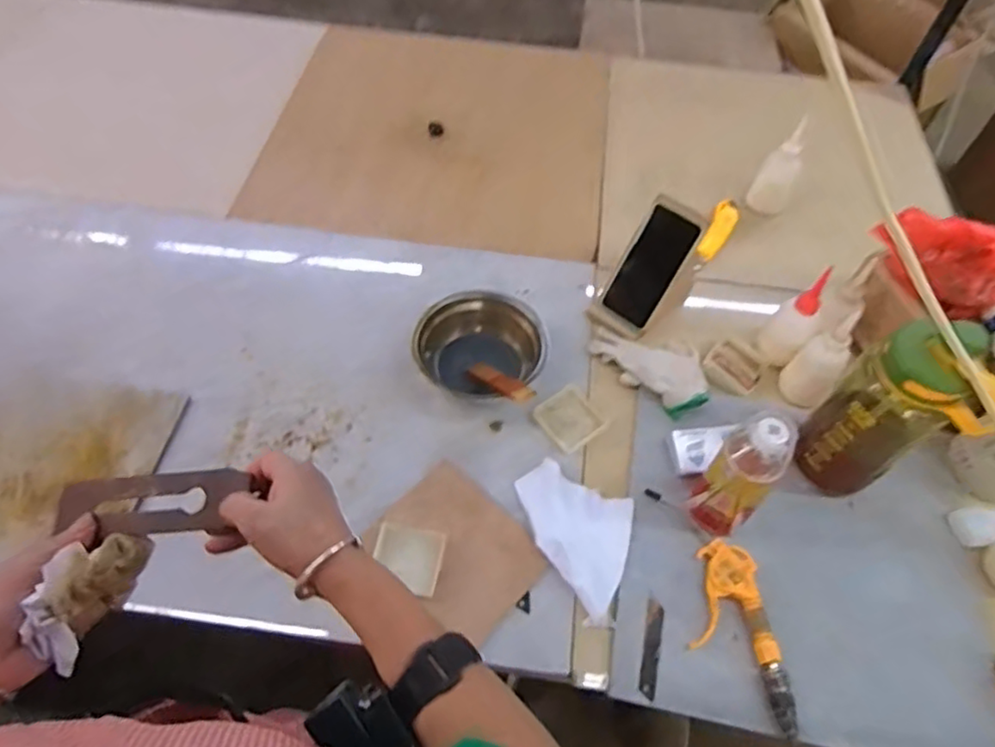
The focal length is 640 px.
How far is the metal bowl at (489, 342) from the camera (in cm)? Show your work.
Edges: (411, 342), (548, 342)
True span ≈ 18.1 cm
Apparent span = 548 - 411 = 137 px
Distance = focal length · true span / apparent span = 640 · 18.1 / 137 = 84.6 cm
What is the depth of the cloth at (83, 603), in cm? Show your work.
Edges: (129, 534), (37, 659)
True span ≈ 10.9 cm
Apparent span = √((129 - 37)² + (659 - 534)²) = 155 px
Distance = focal length · true span / apparent span = 640 · 10.9 / 155 = 45.0 cm
